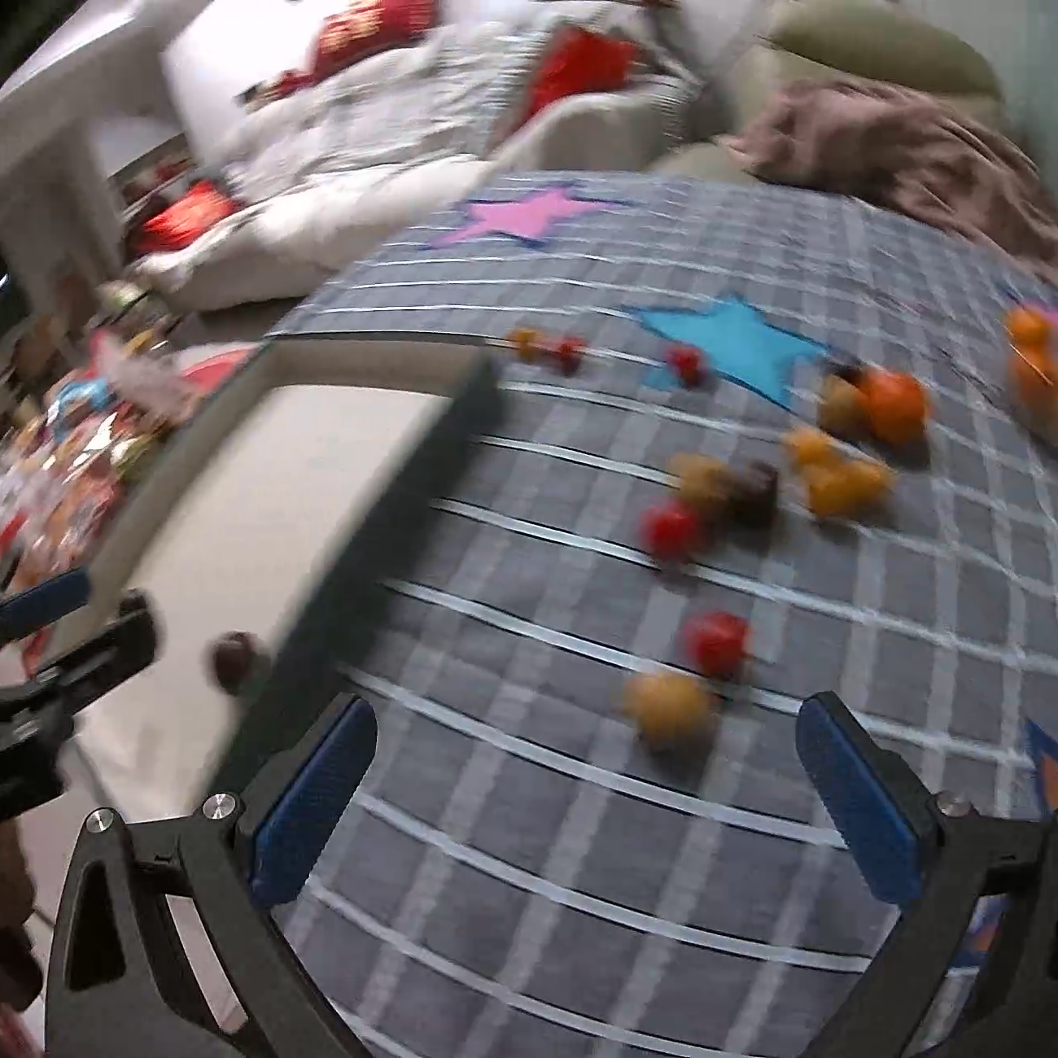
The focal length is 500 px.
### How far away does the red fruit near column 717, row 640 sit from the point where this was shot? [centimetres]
15.8 cm

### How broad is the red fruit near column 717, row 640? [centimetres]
2.1 cm

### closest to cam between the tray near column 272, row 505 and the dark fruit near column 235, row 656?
the dark fruit

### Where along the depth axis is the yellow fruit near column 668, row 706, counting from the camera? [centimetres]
14.5 cm

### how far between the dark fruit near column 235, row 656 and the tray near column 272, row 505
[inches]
4.0 in

